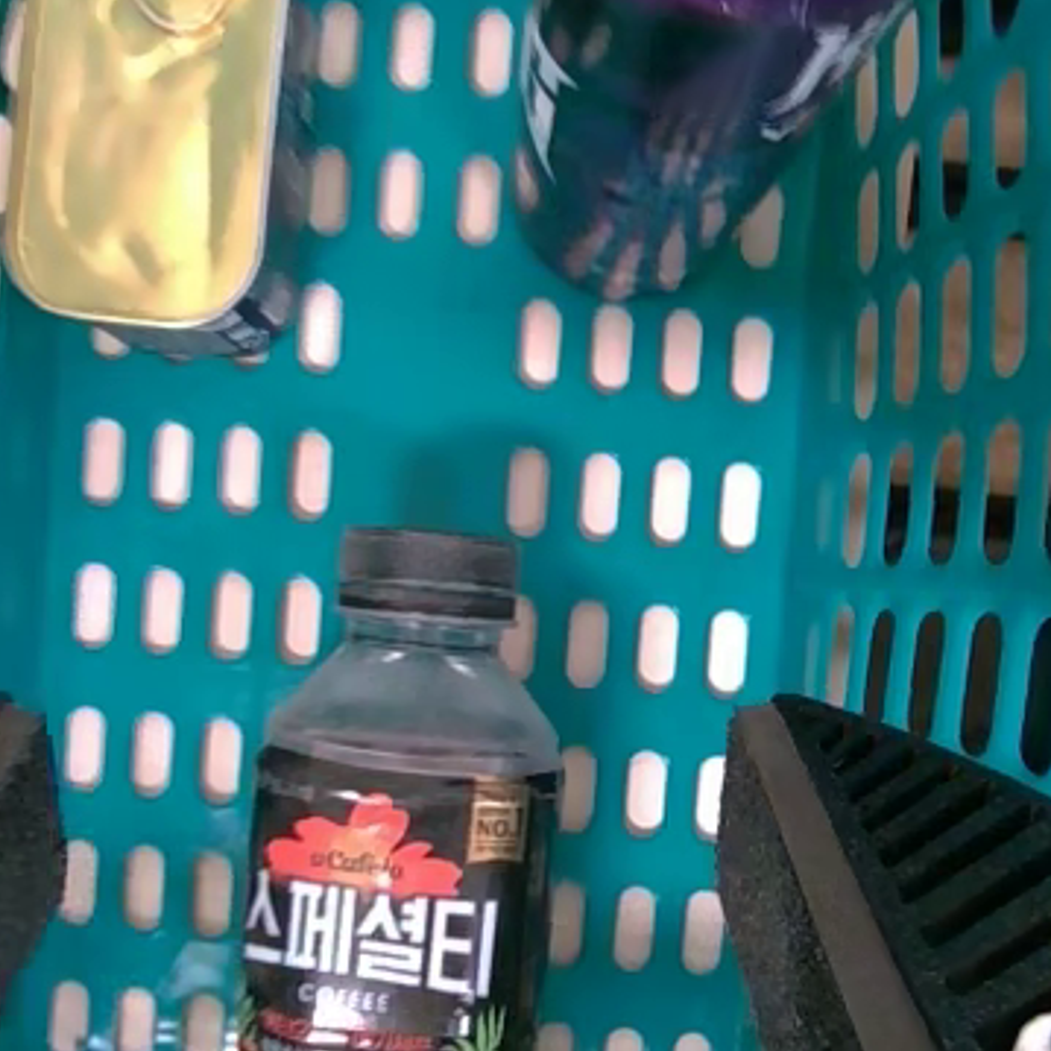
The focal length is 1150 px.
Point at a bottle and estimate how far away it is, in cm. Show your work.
Position in the image: (393, 911)
Edges: (243, 911), (543, 941)
Span in the image = √((543 - 243)² + (941 - 911)²) = 301 px
True span ≈ 6.3 cm
Depth = focal length · true span / span in the image = 1150 · 6.3 / 301 = 24.1 cm
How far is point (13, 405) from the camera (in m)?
0.276
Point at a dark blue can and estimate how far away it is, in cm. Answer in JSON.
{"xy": [680, 57], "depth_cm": 15.7}
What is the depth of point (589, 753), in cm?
29.6
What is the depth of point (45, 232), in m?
0.244
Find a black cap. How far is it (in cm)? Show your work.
Position in the image: (393, 569)
Edges: (342, 566), (514, 581)
Span in the image = √((514 - 342)² + (581 - 566)²) = 173 px
True span ≈ 3.7 cm
Depth = focal length · true span / span in the image = 1150 · 3.7 / 173 = 24.6 cm
